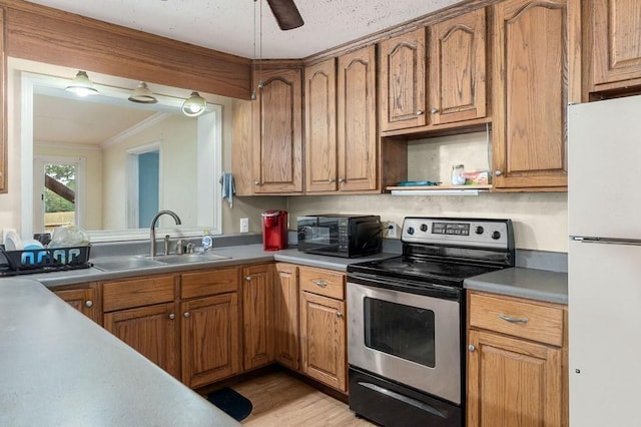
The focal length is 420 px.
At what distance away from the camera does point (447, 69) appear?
231cm

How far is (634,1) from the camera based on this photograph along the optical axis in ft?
5.25

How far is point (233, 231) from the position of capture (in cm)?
345

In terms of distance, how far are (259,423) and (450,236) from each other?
5.00ft

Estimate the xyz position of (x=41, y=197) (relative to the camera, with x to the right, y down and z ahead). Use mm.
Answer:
(-1786, -99, 2717)

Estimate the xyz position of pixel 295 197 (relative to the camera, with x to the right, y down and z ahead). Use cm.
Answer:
(-21, -13, 365)

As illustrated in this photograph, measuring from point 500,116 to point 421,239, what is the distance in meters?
0.89

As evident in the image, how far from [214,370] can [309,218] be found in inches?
45.6

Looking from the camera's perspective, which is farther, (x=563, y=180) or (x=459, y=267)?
(x=459, y=267)

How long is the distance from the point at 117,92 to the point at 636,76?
2882mm

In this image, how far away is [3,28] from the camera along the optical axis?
2160mm

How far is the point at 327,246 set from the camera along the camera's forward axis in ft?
9.31

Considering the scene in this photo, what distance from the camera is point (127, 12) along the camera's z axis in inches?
92.1

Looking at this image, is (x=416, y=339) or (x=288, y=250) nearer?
(x=416, y=339)

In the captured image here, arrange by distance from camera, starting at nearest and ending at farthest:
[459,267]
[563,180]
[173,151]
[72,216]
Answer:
[563,180] < [459,267] < [72,216] < [173,151]

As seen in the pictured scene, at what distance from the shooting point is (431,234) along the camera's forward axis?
262 centimetres

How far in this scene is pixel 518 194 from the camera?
230 centimetres

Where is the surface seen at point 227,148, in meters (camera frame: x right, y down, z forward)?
(-0.75, -0.52, 3.42)

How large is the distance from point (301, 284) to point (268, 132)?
118 cm

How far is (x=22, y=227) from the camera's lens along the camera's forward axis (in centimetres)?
248

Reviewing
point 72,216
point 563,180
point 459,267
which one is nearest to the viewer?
point 563,180

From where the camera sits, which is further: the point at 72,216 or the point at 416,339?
the point at 72,216

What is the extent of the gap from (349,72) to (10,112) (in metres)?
2.04
